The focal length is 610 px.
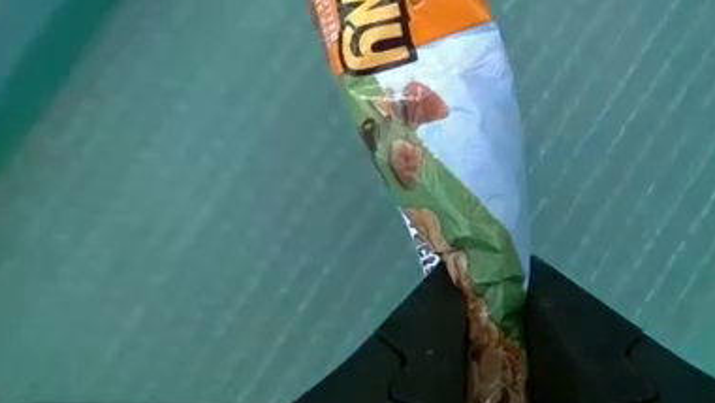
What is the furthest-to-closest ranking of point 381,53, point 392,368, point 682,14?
point 682,14
point 381,53
point 392,368

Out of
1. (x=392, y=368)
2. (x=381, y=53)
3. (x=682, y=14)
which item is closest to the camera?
(x=392, y=368)

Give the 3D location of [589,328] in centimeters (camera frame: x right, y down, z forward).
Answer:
(2.9, 1.6, 7.4)

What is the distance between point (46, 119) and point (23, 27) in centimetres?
2.4

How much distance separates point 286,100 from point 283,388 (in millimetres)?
74

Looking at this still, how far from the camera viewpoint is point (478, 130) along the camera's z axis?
87 mm

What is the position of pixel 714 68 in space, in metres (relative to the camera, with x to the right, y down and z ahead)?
(0.092, -0.034, 0.149)

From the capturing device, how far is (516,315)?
8.5 centimetres

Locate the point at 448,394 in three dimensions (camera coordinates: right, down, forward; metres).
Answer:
(0.009, 0.020, 0.062)

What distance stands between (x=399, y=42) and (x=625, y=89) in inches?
3.45

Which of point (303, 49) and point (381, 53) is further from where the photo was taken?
point (303, 49)

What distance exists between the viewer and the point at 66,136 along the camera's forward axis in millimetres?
163

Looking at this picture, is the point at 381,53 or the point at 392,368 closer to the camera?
the point at 392,368

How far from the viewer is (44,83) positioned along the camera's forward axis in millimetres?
160

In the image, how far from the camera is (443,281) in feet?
0.305

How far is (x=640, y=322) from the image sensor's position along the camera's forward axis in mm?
150

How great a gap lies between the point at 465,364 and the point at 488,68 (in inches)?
1.67

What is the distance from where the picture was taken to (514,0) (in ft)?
0.504

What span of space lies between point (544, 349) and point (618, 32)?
0.354ft

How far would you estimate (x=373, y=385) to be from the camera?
63mm

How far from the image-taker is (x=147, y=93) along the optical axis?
0.161 m
